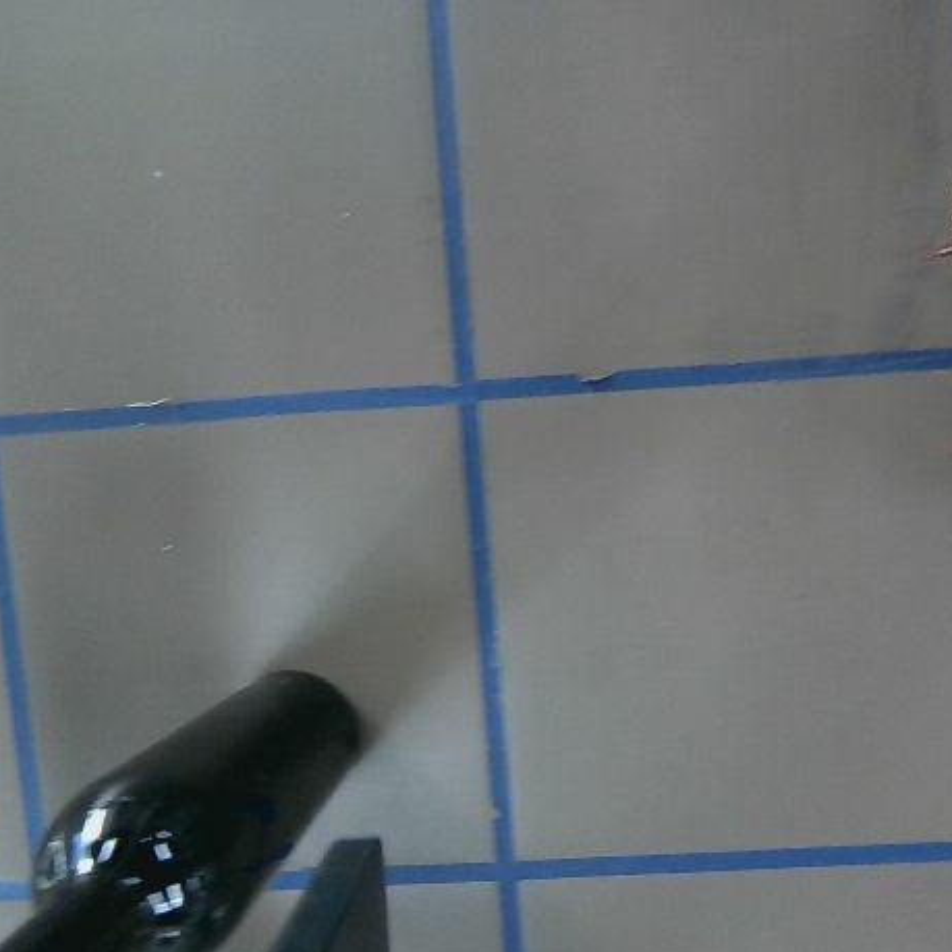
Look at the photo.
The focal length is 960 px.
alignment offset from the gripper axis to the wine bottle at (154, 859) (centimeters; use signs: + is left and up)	+15.1, -6.6
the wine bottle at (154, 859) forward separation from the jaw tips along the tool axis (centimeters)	13.2
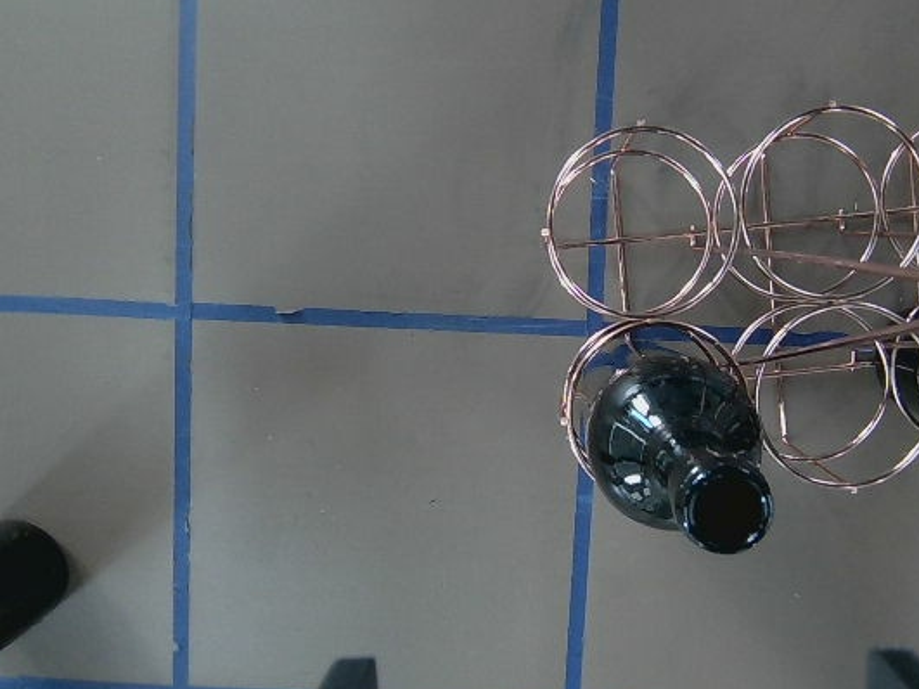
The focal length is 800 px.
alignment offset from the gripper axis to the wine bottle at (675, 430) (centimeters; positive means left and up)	-3.2, +2.4
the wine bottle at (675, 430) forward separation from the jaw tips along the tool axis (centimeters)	14.4
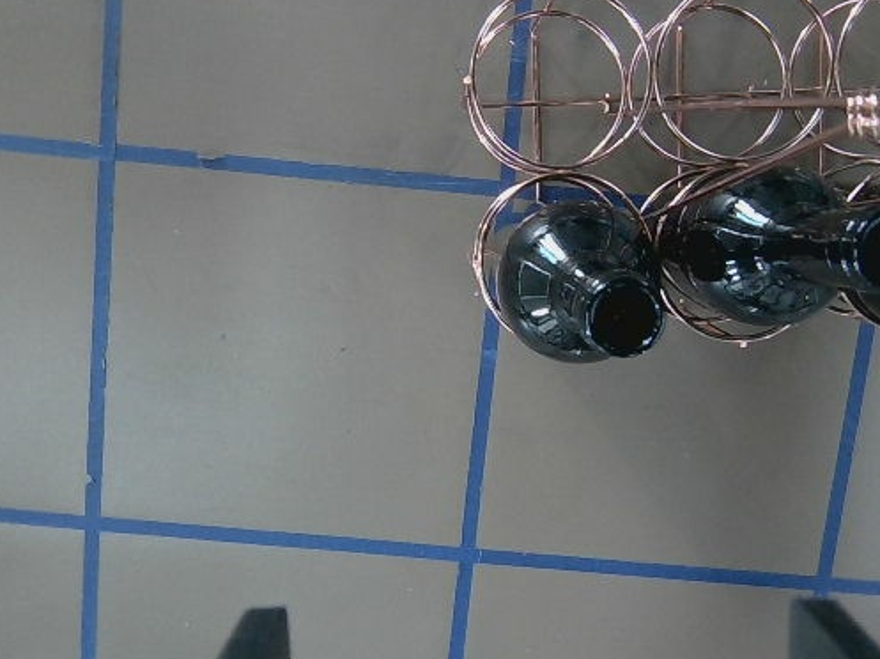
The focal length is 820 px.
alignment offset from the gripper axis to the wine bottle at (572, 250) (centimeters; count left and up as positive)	-2.9, +6.9
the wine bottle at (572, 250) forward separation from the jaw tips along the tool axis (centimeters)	19.1
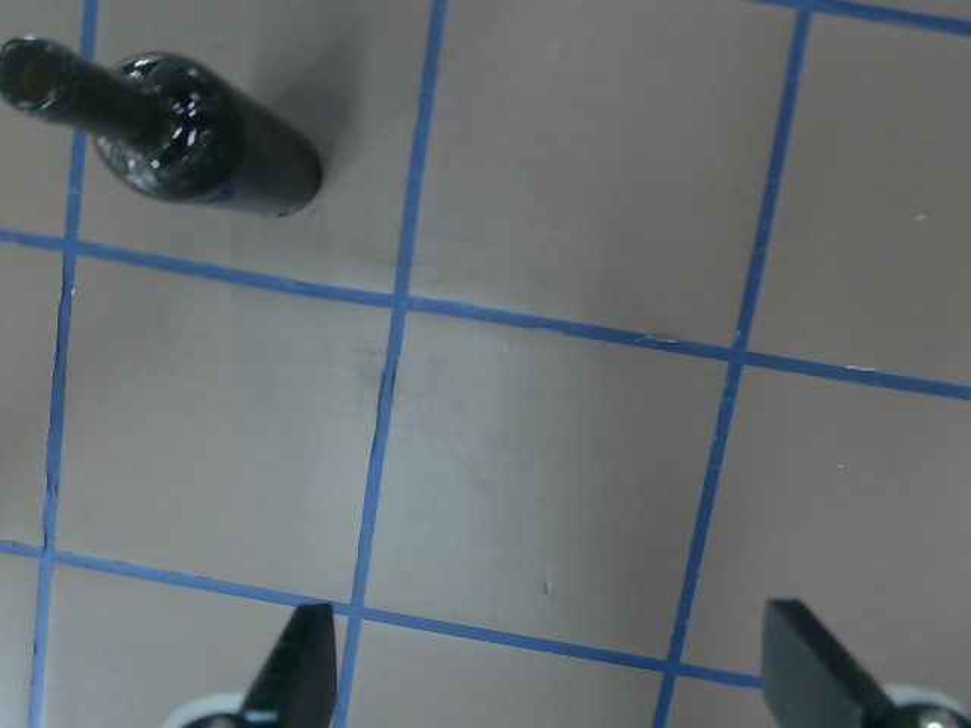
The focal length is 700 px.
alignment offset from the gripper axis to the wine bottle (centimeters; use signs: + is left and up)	+15.5, +14.6
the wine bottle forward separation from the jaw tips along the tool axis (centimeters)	17.4
